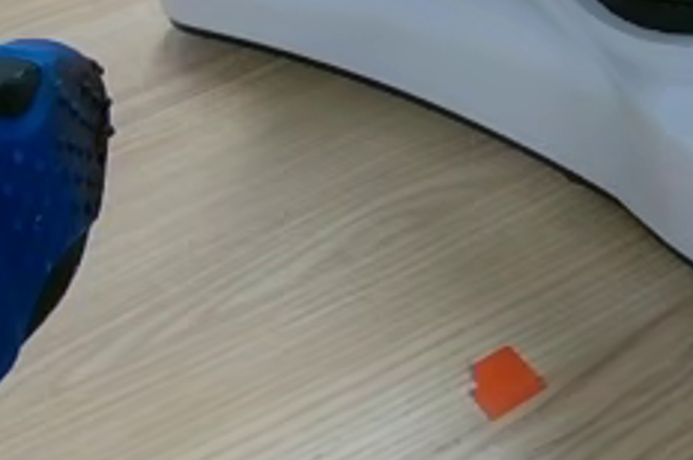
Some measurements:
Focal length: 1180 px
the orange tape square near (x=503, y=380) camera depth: 345 mm.
